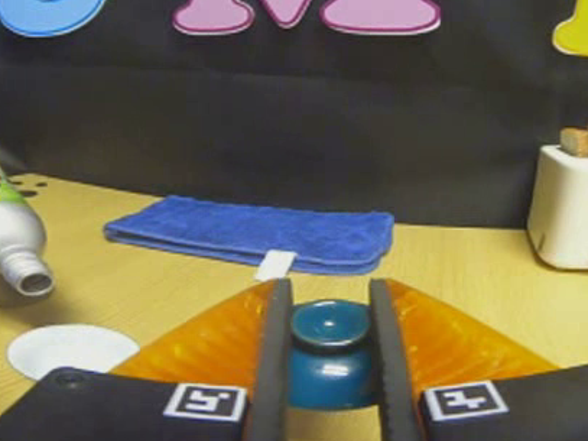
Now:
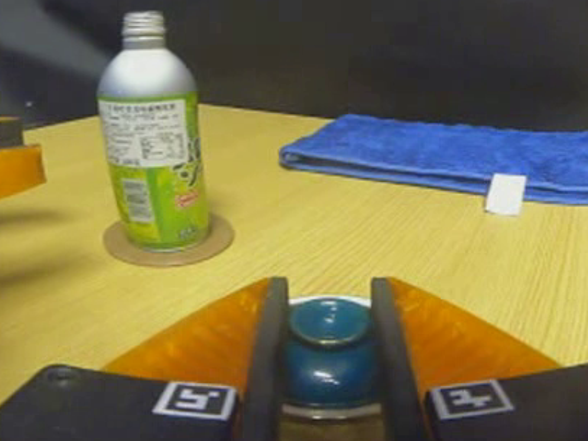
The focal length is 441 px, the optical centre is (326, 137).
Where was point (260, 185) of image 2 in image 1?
[79, 255]
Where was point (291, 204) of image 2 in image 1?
[100, 270]
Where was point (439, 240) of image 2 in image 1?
[205, 304]
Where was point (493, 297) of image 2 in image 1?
hidden
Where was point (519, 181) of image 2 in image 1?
[289, 256]
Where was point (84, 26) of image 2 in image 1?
out of view
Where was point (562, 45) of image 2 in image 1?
[348, 135]
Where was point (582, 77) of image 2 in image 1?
[368, 162]
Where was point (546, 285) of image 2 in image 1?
hidden
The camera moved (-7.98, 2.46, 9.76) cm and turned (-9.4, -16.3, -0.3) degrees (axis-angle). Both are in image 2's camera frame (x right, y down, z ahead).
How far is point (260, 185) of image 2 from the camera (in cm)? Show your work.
In image 1: (79, 255)
Lens distortion: too large to triangulate
Depth ≈ 39.4 cm
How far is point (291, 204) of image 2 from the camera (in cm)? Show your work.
In image 1: (100, 270)
Lens distortion: too large to triangulate
Depth ≈ 35.6 cm
